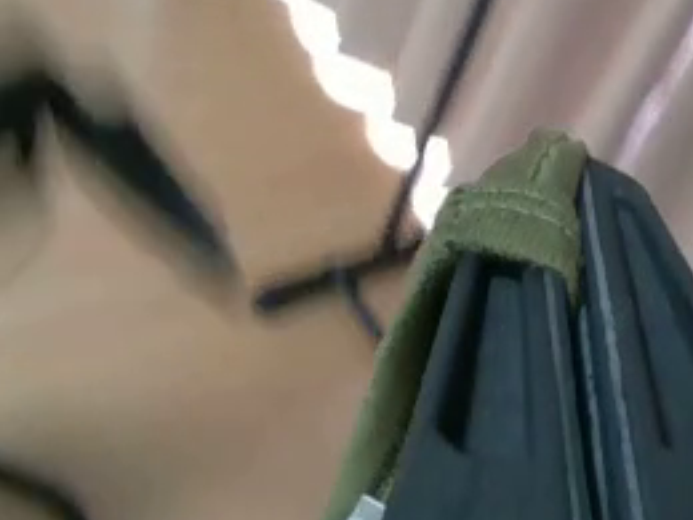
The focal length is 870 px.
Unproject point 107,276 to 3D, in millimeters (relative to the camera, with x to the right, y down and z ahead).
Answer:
(-303, 20, 1193)

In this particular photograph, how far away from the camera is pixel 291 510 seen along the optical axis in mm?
1027

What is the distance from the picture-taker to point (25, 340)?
1.110m

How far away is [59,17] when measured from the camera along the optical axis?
152.0 centimetres

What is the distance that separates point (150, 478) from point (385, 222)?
1.694 feet

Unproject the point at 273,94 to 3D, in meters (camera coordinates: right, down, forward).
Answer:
(-0.118, -0.282, 1.497)

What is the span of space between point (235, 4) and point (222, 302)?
694mm

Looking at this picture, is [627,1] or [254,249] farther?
[254,249]

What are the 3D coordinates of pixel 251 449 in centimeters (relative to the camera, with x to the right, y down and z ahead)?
(-10.6, 22.5, 107.0)

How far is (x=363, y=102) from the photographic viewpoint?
149.2 centimetres

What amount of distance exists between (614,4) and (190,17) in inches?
33.42

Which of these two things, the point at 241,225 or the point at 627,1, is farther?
the point at 241,225

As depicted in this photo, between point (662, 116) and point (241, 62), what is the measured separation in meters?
0.811

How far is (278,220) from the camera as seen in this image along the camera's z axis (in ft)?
4.296

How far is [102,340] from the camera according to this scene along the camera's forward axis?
1129mm

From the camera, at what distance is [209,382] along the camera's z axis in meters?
1.119

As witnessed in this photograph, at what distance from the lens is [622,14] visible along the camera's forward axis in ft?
3.192

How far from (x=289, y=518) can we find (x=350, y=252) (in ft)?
1.359

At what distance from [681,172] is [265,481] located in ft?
2.014

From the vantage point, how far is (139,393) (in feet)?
3.584
